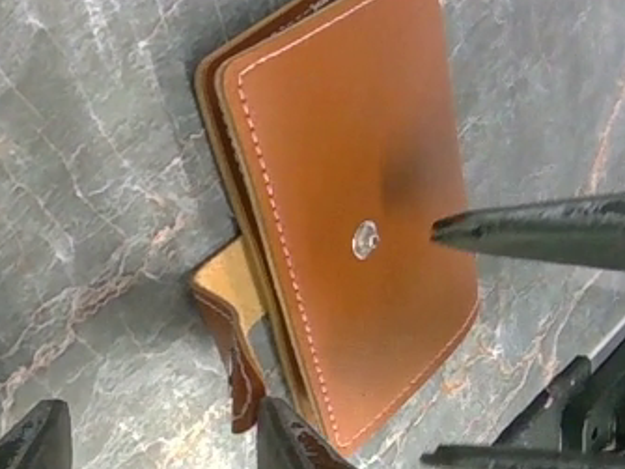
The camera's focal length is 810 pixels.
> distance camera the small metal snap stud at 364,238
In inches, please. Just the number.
7.6
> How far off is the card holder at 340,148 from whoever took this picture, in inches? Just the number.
7.2
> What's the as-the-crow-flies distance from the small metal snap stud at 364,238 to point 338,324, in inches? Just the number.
0.8
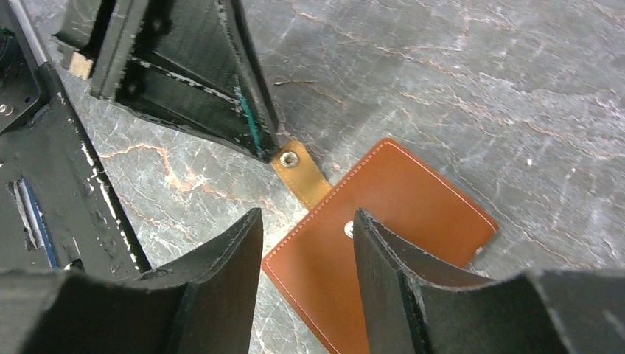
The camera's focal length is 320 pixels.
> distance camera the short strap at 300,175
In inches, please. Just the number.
7.4
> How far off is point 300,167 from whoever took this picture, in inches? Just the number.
7.2
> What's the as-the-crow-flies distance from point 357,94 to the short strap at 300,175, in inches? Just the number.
2.8
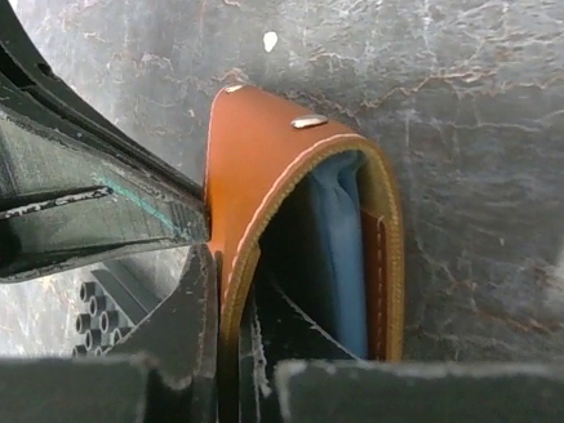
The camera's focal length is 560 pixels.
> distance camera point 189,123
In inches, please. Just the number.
8.8
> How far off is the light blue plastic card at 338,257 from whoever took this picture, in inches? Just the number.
4.2
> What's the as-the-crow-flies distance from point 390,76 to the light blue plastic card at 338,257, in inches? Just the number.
2.2
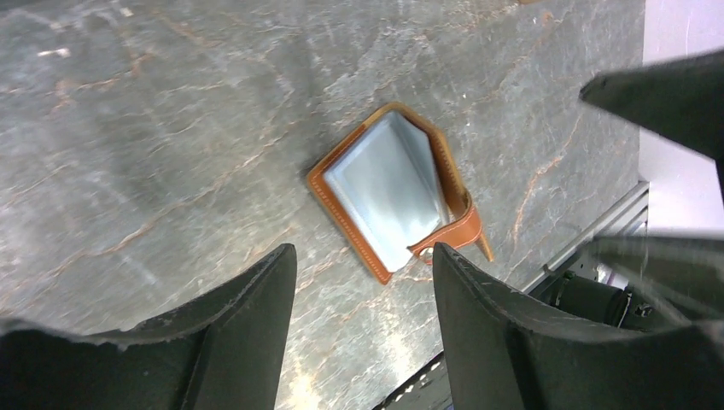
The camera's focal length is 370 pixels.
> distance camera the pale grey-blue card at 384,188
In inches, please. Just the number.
10.4
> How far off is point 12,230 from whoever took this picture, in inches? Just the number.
6.0
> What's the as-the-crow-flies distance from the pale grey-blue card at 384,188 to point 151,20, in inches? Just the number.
6.4
